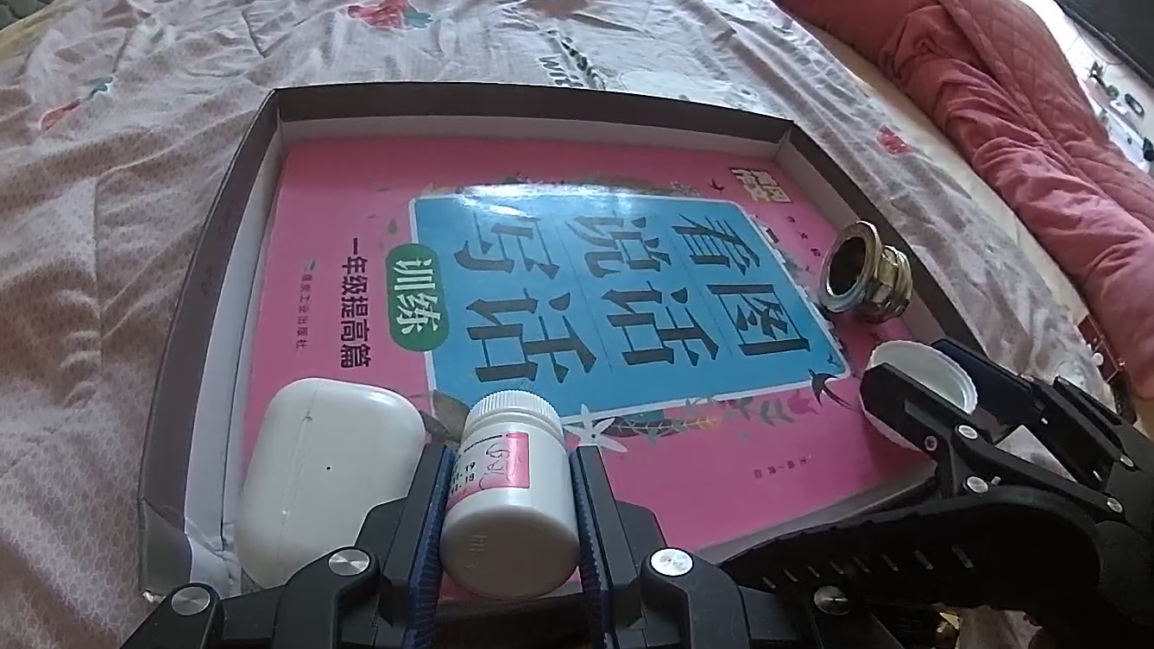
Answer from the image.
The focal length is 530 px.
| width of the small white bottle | 2.4 cm |
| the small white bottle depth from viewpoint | 9.1 cm |
